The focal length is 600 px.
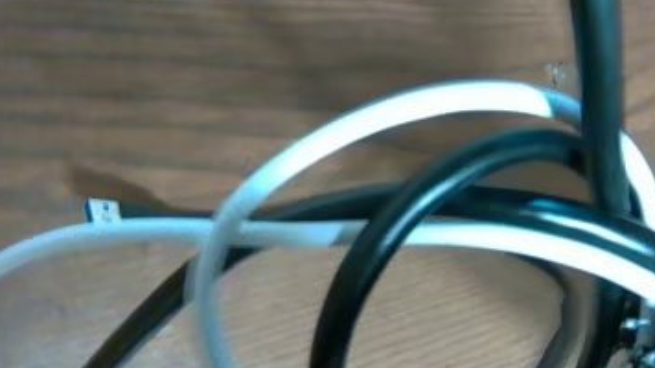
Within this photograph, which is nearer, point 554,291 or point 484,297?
point 484,297

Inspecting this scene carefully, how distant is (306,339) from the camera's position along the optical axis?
0.888 feet

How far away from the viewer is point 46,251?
233 millimetres

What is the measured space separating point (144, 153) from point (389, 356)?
0.146 meters

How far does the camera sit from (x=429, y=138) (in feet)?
1.061

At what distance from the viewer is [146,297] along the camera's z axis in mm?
245

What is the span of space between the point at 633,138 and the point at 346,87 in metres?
0.231

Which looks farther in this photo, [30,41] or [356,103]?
[356,103]

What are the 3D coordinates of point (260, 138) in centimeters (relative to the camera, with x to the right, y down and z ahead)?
(-3.0, -2.0, 28.0)

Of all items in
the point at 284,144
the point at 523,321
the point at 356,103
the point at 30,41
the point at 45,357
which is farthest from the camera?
the point at 523,321

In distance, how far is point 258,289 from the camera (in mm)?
266

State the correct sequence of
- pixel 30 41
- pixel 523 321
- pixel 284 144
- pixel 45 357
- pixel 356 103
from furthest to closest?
pixel 523 321 > pixel 356 103 > pixel 284 144 > pixel 30 41 > pixel 45 357

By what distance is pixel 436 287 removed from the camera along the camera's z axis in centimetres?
30.7

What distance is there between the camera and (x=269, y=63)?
29.0cm

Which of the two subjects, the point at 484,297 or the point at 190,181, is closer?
the point at 190,181

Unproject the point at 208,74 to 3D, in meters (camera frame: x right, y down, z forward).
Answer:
(-0.052, -0.048, 0.275)

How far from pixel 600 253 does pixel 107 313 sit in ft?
0.671

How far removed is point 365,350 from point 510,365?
9.4 cm

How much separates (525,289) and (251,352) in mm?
165

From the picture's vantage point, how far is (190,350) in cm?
24.8

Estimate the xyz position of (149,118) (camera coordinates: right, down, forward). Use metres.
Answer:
(-0.073, -0.027, 0.260)

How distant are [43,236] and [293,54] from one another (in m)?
0.137

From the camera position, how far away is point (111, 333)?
23.6cm
